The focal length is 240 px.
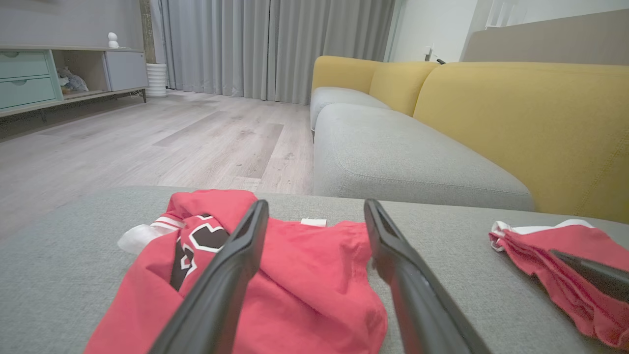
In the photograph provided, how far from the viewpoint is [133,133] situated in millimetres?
1575

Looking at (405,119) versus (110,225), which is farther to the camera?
(405,119)

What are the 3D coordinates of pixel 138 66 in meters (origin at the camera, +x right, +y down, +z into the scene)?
(-1.646, -1.142, 2.189)

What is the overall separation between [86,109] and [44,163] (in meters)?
1.212

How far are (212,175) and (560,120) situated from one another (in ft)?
4.281

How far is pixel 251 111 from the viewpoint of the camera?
2.571 metres

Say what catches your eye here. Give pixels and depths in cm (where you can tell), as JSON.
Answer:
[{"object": "low cabinet", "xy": [58, 74]}, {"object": "jersey", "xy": [304, 275], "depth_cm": 16.7}]

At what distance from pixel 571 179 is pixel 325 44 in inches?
126.76

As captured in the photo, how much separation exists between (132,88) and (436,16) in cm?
272.7

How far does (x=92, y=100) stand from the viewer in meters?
2.228

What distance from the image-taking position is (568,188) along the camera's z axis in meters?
0.585

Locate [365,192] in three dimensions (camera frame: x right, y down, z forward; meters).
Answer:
(0.124, 0.011, 0.582)

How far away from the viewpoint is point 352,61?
257.6cm

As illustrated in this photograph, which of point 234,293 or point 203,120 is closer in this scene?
point 234,293

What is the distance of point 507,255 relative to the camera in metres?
0.275

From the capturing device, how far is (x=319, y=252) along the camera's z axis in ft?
0.693

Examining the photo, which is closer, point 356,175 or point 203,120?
point 356,175

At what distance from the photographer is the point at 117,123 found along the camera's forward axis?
1728 millimetres
